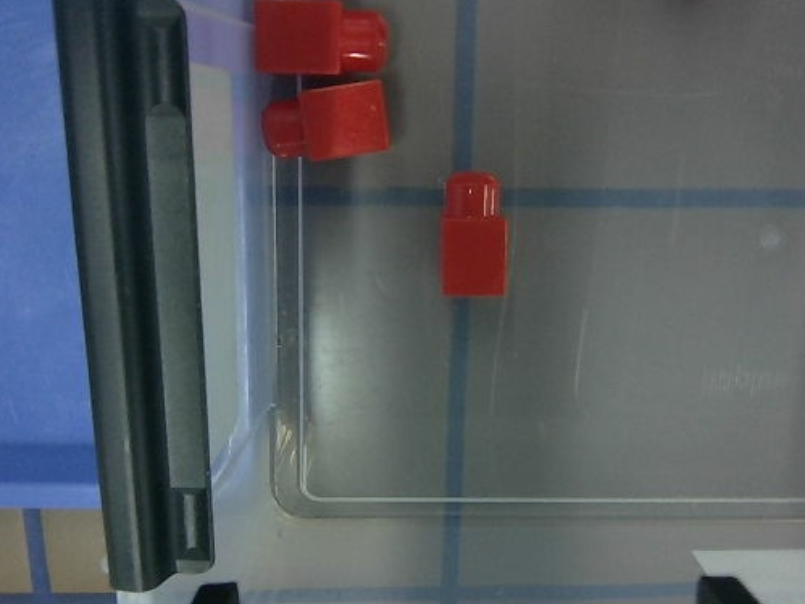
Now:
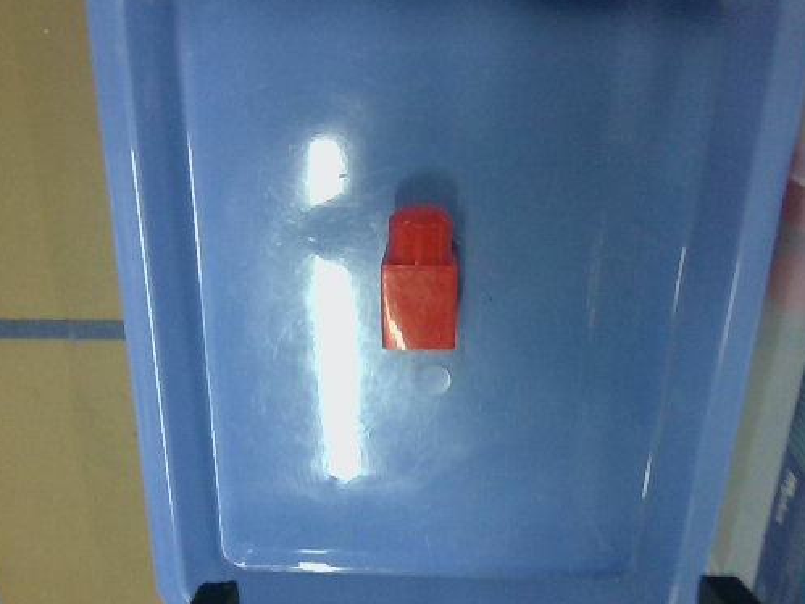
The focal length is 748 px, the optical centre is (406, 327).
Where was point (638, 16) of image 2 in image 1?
out of view
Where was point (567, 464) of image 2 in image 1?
hidden
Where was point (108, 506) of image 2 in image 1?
out of view
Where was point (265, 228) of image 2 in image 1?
out of view
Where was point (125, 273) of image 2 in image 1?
out of view
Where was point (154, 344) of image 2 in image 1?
out of view
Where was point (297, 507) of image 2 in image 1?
out of view
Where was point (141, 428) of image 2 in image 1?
out of view
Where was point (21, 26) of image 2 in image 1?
out of view
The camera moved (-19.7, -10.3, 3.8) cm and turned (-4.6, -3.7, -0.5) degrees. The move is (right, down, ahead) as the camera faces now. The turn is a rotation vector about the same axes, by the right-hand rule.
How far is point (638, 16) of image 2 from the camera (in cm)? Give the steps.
Same point in image 1: out of view, so can't triangulate
Estimated depth ≈ 29.2 cm
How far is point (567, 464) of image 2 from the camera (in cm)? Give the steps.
Same point in image 1: hidden, so can't triangulate
Estimated depth ≈ 36.3 cm
